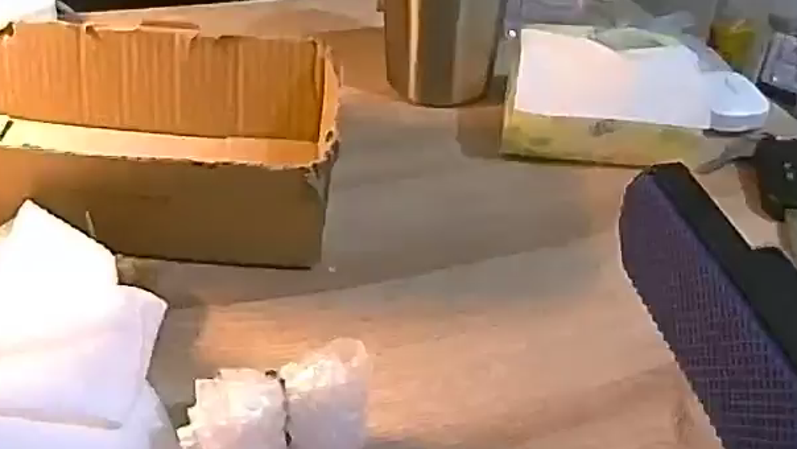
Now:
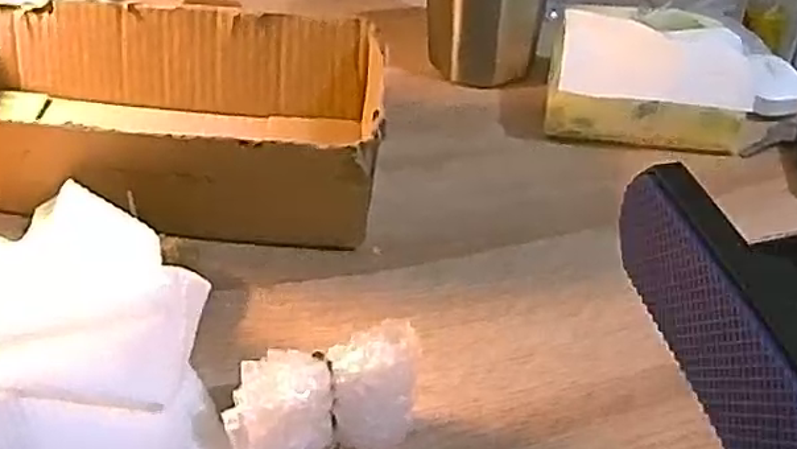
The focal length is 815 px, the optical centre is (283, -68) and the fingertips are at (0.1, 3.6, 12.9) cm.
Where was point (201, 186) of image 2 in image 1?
[157, 207]
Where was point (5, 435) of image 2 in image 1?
out of view
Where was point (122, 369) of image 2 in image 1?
[80, 386]
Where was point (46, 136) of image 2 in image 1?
[5, 157]
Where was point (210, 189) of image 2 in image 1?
[167, 209]
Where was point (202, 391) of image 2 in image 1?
[159, 408]
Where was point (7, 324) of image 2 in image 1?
out of view
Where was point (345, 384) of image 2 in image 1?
[298, 401]
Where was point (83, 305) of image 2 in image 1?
[42, 324]
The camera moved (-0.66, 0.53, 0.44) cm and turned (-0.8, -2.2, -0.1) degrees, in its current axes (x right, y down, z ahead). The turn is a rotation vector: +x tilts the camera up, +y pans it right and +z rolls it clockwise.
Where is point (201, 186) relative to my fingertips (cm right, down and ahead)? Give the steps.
Match in image 1: (157, 207)
Lens distortion: too large to triangulate
Depth by eye ≈ 36.0 cm
Right of the camera ≈ -3.8 cm
Down from the camera ≈ 11.7 cm
Offset = (right, down, depth) − fingertips = (-3.8, 11.7, 36.0) − (0.1, 3.6, 12.9) = (-3.9, 8.1, 23.1) cm
If I closed now, would that point be between the fingertips? no
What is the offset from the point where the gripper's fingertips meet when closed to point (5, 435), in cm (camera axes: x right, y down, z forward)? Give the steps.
Match in image 1: out of view, so can't triangulate
Depth by eye ≈ 23.0 cm
Right of the camera ≈ -9.6 cm
Down from the camera ≈ 17.3 cm
Offset = (right, down, depth) − fingertips = (-9.6, 17.3, 23.0) − (0.1, 3.6, 12.9) = (-9.7, 13.7, 10.1) cm
If I closed now, would that point be between the fingertips? no
